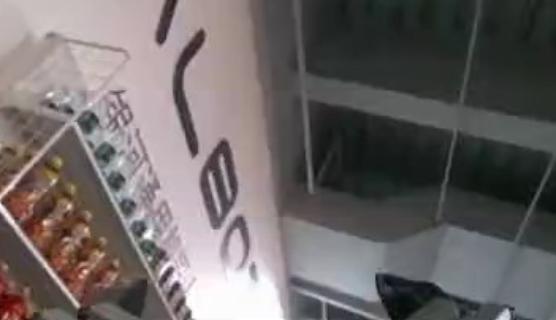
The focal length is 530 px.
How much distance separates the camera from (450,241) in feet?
8.010

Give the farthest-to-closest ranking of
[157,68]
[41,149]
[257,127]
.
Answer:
[257,127] > [157,68] > [41,149]

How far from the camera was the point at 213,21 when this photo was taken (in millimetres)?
1679

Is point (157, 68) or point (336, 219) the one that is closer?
point (157, 68)

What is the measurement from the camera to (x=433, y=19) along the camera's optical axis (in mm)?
2156

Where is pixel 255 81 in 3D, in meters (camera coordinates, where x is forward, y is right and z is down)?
(2.039, -0.089, -0.303)

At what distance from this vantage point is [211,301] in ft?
6.790

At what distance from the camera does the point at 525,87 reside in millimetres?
1946

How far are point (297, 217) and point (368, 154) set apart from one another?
50.3cm

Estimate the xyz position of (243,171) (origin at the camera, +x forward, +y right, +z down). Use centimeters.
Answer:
(209.9, -14.2, 4.8)

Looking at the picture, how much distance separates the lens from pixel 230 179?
2008mm

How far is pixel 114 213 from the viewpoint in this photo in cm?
109.8

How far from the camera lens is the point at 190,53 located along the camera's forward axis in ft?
5.245

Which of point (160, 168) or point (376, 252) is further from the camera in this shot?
point (376, 252)

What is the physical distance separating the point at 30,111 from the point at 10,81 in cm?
9.6

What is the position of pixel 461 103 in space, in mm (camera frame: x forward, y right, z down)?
(1968, 668, -205)

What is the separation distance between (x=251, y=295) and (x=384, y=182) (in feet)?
2.810

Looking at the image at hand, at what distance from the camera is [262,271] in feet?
8.189

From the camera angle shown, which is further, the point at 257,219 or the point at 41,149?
the point at 257,219

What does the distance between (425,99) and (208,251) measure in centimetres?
100.1

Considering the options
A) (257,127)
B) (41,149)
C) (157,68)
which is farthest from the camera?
(257,127)

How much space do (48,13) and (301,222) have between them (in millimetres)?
1753

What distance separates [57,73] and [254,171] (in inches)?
46.78
